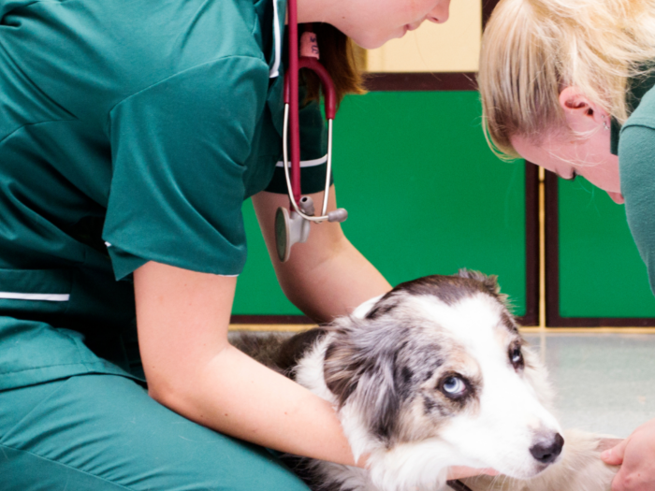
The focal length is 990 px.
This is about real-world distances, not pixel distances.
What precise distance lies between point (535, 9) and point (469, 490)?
76 centimetres

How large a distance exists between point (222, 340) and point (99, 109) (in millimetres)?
370

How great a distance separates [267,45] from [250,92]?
0.14m

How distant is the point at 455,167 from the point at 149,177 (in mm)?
2765

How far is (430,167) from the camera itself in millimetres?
4007

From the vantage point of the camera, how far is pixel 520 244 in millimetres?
3978

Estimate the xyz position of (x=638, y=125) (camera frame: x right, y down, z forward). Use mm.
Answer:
(359, -138, 1124)

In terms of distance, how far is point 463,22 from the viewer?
4098 millimetres

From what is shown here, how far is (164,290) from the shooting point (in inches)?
54.7

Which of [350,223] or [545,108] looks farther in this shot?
[350,223]

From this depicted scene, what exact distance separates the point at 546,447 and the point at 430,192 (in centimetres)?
272

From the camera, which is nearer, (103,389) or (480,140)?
(103,389)

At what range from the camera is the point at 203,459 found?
57.2 inches

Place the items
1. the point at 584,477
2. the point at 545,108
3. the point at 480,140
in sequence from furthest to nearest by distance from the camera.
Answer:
the point at 480,140
the point at 584,477
the point at 545,108

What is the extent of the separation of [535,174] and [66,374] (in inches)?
110

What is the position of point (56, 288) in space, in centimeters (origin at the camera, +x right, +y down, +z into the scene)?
(-42, 7, 156)

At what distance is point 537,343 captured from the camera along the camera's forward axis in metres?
3.69

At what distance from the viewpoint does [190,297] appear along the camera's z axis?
1399mm

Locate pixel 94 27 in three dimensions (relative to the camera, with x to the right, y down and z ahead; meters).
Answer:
(-0.32, -0.30, 1.41)

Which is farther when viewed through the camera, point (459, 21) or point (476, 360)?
point (459, 21)

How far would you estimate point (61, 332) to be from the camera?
1548mm

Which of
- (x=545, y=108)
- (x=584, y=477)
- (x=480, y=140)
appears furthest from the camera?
(x=480, y=140)

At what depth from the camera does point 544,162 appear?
141 centimetres
